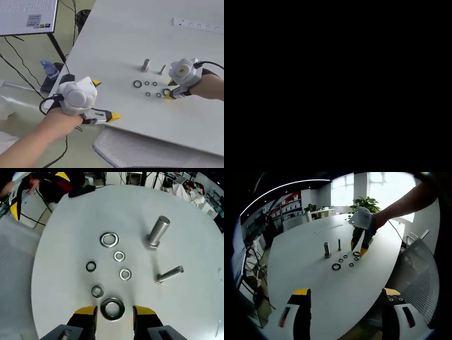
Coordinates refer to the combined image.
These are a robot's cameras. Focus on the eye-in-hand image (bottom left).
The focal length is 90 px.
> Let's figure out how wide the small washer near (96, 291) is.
About 1.9 centimeters across.
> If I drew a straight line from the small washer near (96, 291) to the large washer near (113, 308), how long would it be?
It comes to 3.7 centimeters.
